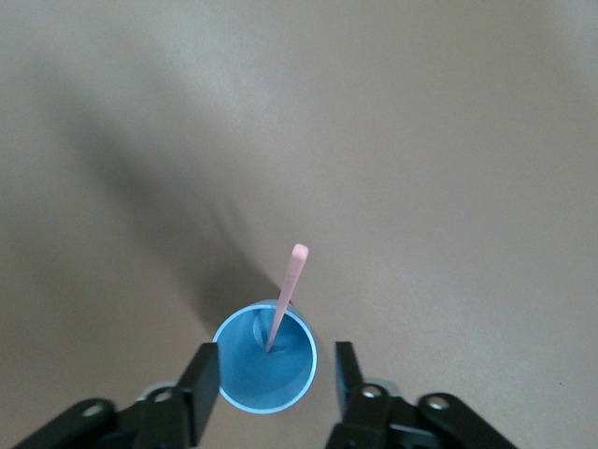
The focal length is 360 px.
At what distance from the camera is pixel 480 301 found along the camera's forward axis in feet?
1.174

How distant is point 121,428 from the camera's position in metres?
0.105

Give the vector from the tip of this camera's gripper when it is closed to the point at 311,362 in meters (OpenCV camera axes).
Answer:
(0.019, 0.048, 0.120)

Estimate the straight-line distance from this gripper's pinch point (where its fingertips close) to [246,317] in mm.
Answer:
165

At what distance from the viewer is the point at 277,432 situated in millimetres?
358

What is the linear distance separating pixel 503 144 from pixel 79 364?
490 millimetres

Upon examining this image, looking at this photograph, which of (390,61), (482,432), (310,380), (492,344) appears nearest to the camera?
(482,432)

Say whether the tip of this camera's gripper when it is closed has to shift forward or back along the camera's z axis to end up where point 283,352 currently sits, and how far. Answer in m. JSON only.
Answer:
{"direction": "forward", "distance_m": 0.188}

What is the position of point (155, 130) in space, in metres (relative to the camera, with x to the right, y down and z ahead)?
(-0.155, -0.102, 0.384)

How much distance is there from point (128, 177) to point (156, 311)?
5.66 inches

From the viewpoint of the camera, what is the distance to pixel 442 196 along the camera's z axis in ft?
1.202

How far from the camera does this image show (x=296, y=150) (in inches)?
14.81

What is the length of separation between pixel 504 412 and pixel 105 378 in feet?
1.315

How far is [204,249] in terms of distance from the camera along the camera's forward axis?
14.68 inches

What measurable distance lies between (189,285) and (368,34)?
32.4 centimetres

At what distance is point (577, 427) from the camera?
0.346 metres

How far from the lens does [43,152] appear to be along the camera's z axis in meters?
0.387

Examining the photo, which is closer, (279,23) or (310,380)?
(310,380)

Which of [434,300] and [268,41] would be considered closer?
[434,300]

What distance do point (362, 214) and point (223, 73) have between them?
8.28 inches

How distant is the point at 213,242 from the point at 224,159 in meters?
0.088

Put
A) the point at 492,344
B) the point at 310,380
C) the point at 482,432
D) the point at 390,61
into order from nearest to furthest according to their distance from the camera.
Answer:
the point at 482,432 → the point at 310,380 → the point at 492,344 → the point at 390,61

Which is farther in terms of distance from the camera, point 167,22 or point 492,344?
point 167,22

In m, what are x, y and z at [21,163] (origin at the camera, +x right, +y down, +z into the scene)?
(-0.302, -0.068, 0.387)

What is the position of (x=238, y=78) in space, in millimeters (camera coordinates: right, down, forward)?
(-67, -158, 384)

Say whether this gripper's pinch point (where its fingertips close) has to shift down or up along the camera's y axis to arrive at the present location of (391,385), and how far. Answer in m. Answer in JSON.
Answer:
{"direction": "down", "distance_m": 0.095}

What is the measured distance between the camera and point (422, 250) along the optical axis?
364mm
